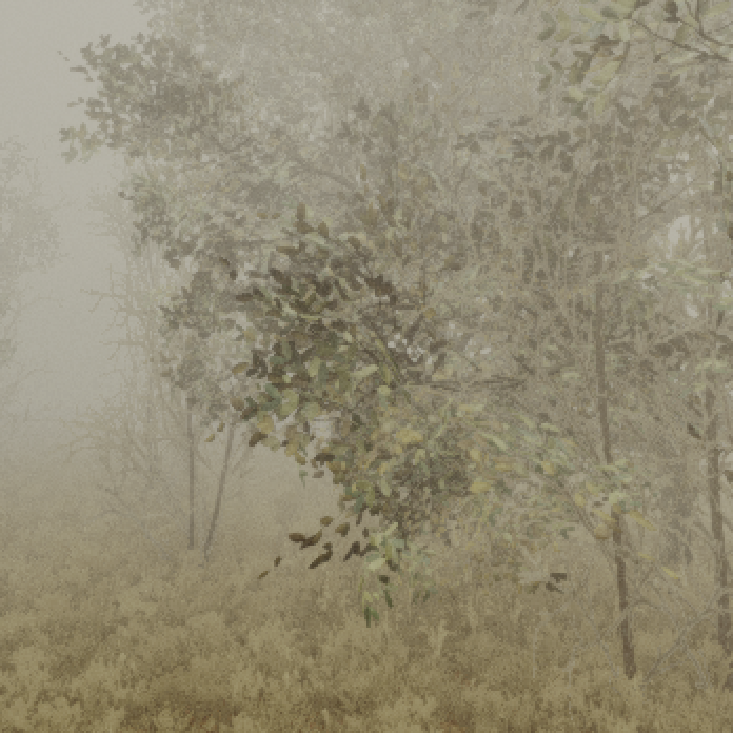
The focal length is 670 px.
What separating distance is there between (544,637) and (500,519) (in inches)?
239

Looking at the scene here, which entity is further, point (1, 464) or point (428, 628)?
point (1, 464)

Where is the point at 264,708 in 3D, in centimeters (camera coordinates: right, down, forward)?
(-95, 314, 643)

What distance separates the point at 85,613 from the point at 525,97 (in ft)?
27.4

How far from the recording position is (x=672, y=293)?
693 cm

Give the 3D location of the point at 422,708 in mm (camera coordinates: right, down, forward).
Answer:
(507, 3084, 6315)

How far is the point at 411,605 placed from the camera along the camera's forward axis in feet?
32.6

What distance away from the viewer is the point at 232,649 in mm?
8260

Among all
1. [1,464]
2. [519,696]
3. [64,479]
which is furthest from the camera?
[1,464]

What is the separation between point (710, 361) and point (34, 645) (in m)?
8.22

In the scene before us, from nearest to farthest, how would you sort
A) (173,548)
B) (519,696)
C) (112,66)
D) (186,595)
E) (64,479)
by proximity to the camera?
1. (519,696)
2. (112,66)
3. (186,595)
4. (173,548)
5. (64,479)

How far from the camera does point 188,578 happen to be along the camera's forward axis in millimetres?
10209

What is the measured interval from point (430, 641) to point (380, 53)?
998 centimetres

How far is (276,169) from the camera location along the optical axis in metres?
9.60

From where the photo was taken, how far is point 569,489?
7107 millimetres

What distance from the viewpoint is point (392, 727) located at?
20.1ft

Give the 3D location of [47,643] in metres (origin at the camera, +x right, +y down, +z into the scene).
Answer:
(-3.66, 3.15, 7.93)

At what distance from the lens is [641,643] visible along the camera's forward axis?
747 centimetres

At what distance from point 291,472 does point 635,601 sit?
47.3 ft

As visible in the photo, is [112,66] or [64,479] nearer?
[112,66]

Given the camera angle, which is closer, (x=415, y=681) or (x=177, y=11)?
(x=415, y=681)

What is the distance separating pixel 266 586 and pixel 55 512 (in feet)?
25.5
